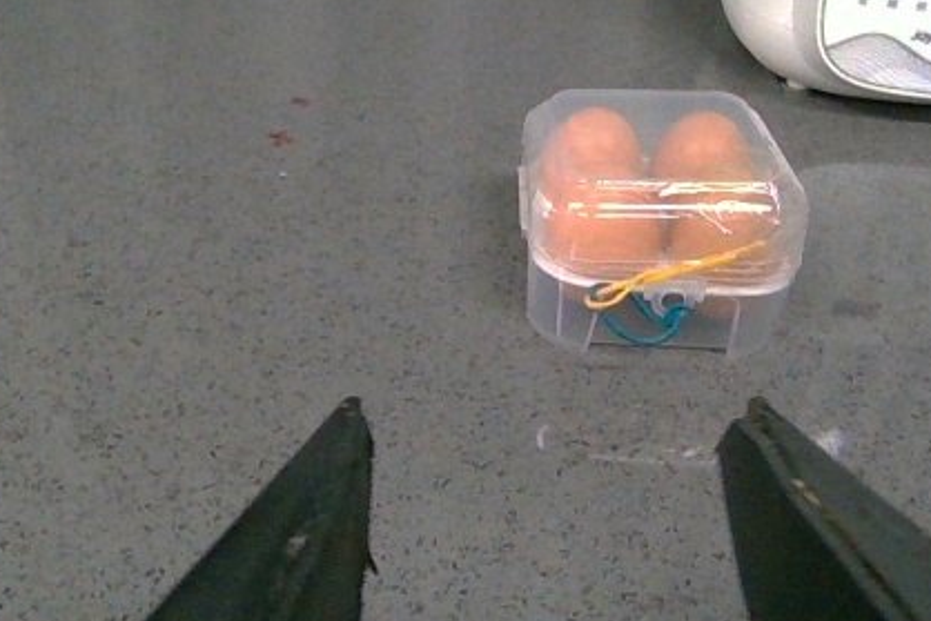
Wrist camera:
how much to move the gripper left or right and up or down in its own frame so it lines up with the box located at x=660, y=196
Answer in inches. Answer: Right 2.4 in; down 2.9 in
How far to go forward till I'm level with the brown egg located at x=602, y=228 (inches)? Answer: 7.6 in
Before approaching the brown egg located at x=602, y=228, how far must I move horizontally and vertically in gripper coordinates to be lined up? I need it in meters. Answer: Right 0.040 m; down 0.081 m
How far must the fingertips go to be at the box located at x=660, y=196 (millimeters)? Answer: 225 mm
